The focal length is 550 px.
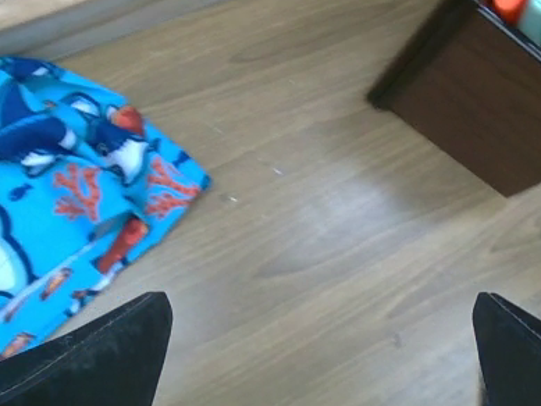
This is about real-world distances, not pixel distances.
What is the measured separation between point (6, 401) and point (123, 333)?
1.61 inches

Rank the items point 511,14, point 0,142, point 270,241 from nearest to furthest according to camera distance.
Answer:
1. point 511,14
2. point 0,142
3. point 270,241

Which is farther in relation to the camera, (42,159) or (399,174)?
(399,174)

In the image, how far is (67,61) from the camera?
391 millimetres

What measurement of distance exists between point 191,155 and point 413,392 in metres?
0.224

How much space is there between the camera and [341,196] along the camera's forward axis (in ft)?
1.280

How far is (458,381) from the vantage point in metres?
0.365

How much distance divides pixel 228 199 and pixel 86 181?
0.089 metres

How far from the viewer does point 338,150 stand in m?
0.399

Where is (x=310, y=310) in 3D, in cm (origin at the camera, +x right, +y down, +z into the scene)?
(2.8, 7.3, 36.6)

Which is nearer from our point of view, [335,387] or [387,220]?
[335,387]

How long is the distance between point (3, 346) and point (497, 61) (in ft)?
1.081

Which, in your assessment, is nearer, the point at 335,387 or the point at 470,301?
the point at 335,387

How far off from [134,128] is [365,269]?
0.180m

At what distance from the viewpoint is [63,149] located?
354mm

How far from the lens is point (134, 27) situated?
0.397 metres

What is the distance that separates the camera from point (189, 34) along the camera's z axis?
40.7cm

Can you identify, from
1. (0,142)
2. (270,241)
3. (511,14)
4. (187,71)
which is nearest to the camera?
(511,14)

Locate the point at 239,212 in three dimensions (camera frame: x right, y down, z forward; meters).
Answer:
(-0.020, 0.007, 0.378)

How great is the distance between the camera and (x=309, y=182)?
15.34 inches

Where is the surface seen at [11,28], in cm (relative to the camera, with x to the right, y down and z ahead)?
(-14.8, -10.0, 34.1)

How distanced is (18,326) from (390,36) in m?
0.330

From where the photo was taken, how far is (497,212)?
15.85 inches
